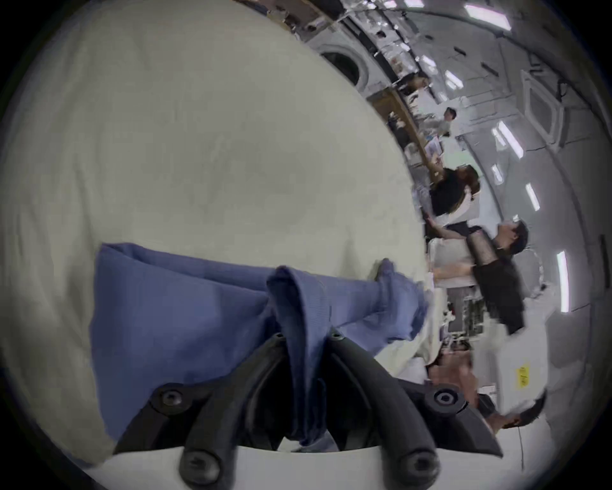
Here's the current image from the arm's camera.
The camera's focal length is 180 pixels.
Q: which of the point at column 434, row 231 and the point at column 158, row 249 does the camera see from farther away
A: The point at column 434, row 231.
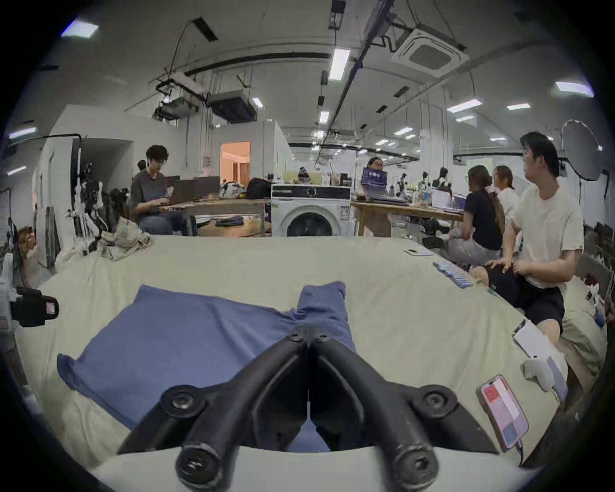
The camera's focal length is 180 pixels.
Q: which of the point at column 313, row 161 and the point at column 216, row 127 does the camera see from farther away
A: The point at column 313, row 161.
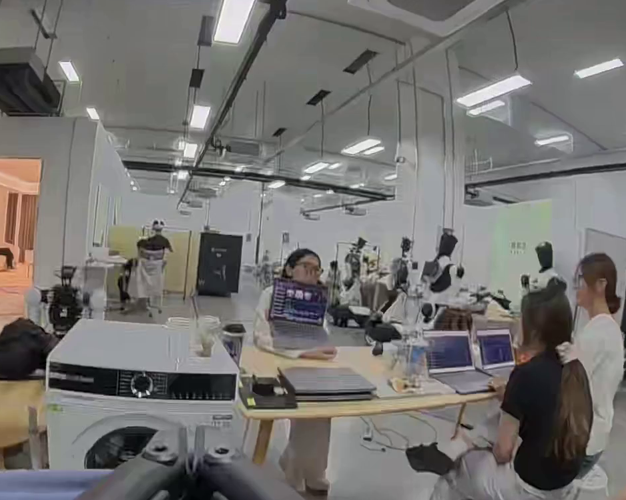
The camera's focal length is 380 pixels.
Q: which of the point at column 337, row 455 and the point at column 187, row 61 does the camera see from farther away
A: The point at column 187, row 61.
